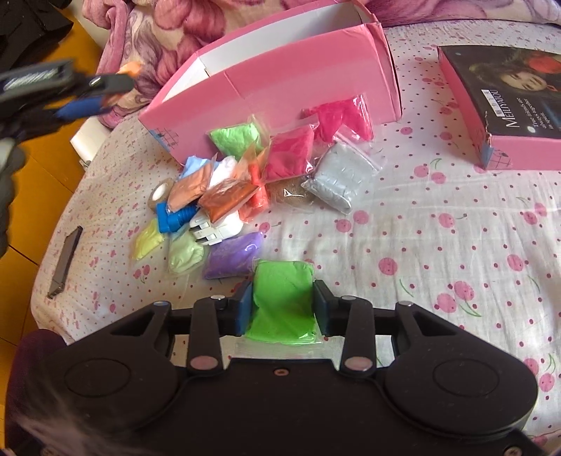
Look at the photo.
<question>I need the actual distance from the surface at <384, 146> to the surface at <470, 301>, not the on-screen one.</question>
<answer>The distance is about 15.6 cm.</answer>
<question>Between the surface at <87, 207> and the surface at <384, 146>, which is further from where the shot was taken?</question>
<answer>The surface at <87, 207> is further away.</answer>
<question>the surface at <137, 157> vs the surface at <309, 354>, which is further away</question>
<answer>The farther one is the surface at <137, 157>.</answer>
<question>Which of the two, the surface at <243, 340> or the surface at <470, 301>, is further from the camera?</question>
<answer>The surface at <243, 340> sits farther back.</answer>
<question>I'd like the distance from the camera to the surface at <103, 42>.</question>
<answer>About 100.6 cm from the camera.</answer>
